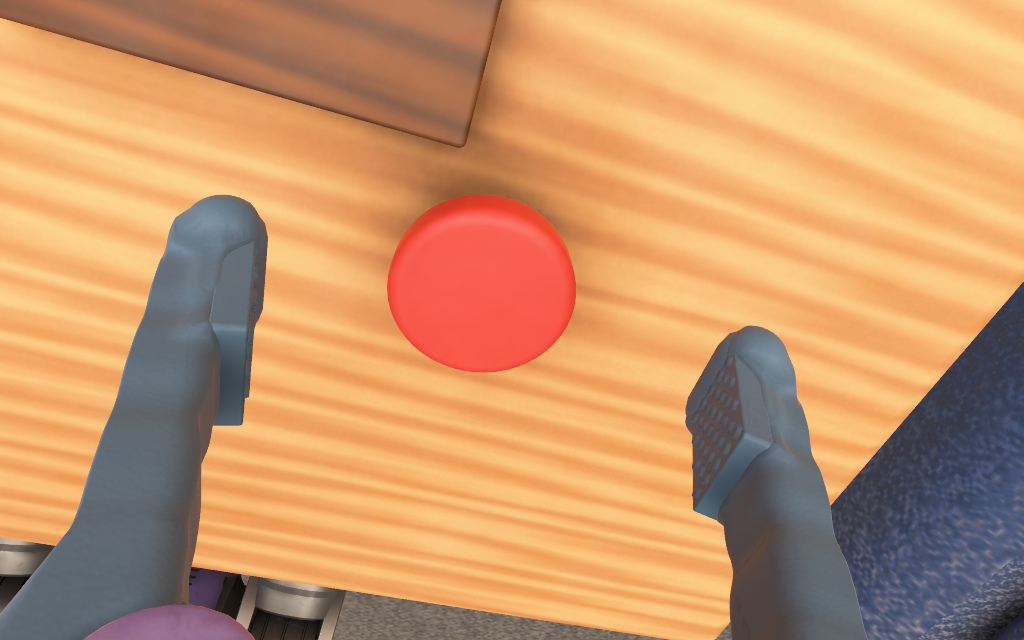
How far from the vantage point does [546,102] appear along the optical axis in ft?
0.581

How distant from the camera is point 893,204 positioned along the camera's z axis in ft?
0.645

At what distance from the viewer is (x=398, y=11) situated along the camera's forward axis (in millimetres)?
150

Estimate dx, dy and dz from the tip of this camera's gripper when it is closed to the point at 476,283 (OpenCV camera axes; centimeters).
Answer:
(-0.7, -1.0, 3.3)

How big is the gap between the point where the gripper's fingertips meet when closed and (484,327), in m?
0.042

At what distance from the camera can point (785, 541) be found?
0.089 meters

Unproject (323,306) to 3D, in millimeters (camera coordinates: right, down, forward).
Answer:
(-68, -5, 215)

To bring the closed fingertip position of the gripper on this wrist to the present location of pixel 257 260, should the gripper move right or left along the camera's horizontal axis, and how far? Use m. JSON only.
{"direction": "left", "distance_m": 0.046}

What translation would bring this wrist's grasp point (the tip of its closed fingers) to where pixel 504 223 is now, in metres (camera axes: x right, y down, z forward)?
(0.001, -0.025, 0.024)

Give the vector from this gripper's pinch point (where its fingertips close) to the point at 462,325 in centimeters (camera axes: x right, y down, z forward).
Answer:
(-1.1, 0.2, 4.1)

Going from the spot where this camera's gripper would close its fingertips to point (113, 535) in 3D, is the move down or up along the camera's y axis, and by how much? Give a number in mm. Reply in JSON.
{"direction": "down", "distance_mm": 23}

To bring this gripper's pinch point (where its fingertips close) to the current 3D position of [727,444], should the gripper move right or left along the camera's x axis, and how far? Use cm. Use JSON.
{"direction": "right", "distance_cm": 4.3}

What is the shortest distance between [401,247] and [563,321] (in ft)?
0.171

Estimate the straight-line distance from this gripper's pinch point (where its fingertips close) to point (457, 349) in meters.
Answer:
0.049

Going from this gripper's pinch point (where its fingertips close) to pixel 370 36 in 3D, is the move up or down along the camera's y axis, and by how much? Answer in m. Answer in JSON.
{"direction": "up", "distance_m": 0.073}

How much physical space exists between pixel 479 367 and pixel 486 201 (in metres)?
0.052

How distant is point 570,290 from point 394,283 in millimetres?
51

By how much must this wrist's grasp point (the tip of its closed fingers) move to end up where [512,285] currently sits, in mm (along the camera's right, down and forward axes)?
(3, -9, 34)

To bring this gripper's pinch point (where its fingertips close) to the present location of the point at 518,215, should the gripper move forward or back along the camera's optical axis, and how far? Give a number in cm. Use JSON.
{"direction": "forward", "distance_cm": 2.5}

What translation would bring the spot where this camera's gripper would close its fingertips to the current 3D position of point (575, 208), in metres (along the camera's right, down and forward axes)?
(0.024, -0.036, 0.060)
